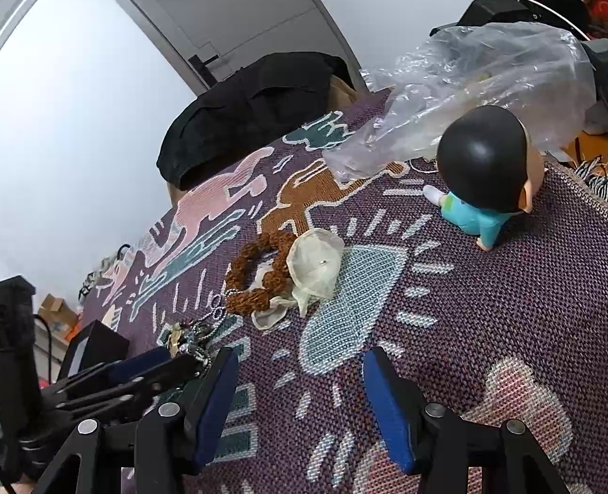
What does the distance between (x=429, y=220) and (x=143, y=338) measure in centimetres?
34.8

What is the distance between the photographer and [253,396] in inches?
7.15

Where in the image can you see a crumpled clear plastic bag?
[472,83]

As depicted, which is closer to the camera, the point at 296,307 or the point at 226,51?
the point at 296,307

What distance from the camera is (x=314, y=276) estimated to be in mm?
213

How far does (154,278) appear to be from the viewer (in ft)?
1.348

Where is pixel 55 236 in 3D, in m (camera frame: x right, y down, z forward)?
(-1.869, -0.151, 1.597)

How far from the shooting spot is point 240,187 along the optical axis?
17.94 inches

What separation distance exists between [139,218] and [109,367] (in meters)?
1.854

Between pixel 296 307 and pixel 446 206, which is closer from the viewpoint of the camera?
pixel 446 206

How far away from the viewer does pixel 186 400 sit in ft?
0.246

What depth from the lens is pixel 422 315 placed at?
161 millimetres

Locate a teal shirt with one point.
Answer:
(475, 215)

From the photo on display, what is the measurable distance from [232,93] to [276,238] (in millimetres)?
513

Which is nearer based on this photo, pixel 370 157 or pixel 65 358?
pixel 370 157

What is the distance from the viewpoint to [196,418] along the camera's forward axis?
0.066m

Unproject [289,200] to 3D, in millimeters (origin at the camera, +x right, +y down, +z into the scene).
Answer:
(-16, -55, 341)

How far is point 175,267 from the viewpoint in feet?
1.283

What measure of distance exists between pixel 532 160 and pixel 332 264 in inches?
6.11
